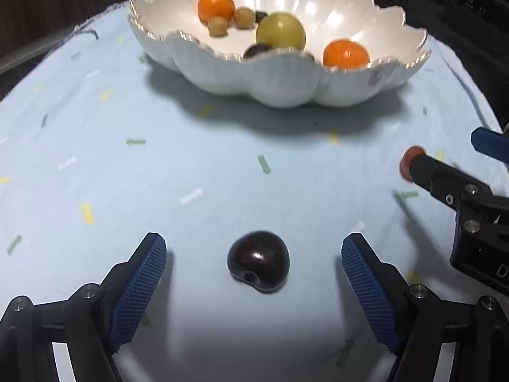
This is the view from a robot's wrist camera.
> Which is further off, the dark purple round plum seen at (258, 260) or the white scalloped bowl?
white scalloped bowl
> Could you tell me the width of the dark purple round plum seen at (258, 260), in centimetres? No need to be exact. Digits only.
3
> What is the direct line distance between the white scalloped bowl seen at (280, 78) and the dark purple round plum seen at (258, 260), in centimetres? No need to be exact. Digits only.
10
